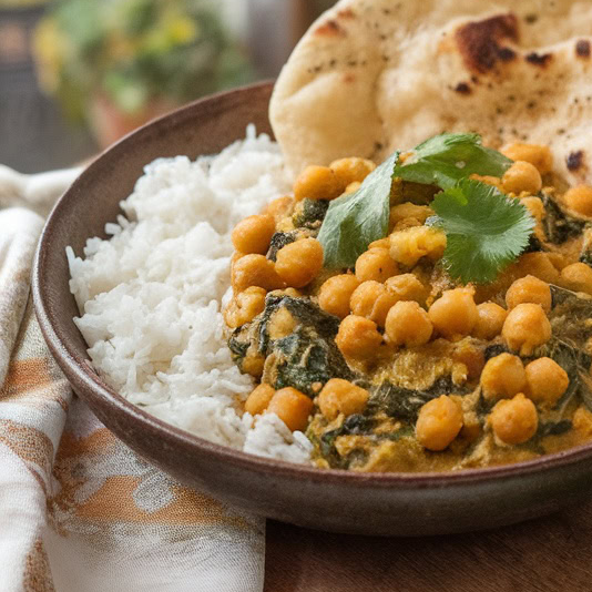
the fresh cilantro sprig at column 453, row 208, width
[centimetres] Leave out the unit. 6.2
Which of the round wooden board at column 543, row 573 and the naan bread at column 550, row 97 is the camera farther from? naan bread
